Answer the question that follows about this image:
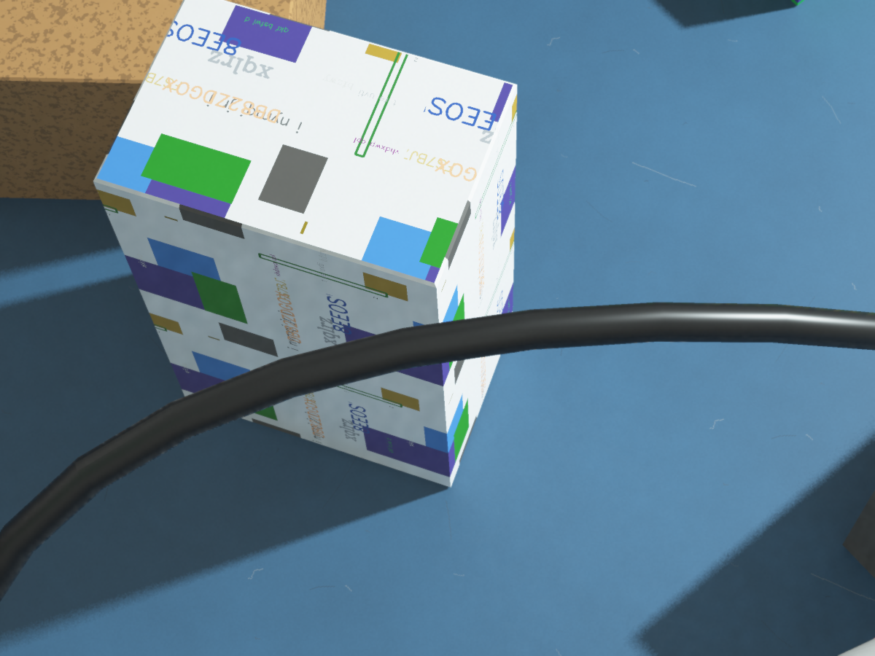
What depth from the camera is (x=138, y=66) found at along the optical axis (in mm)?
549

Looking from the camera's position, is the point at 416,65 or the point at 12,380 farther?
the point at 12,380

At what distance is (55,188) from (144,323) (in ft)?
0.193

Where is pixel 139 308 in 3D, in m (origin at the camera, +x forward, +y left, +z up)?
(0.601, 0.101, 0.007)

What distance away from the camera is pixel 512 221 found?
524 millimetres

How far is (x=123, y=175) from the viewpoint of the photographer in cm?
45.0

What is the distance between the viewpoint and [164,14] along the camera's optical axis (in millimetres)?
556

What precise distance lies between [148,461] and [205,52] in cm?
22.1

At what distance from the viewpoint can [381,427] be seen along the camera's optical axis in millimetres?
542

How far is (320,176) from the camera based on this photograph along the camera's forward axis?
44.8 centimetres

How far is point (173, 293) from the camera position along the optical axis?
19.76 inches

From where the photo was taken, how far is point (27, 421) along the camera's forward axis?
58.5cm

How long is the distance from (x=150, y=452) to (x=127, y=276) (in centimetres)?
35.2

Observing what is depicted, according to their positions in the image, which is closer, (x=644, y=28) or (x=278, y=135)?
(x=278, y=135)

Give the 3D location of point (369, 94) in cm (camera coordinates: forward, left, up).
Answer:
(45.8, 1.8, 6.1)

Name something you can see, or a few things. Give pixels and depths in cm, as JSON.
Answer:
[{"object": "box", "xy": [317, 219], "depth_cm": 44.3}]

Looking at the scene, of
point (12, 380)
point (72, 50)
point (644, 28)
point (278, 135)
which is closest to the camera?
point (278, 135)

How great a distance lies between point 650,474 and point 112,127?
8.16 inches
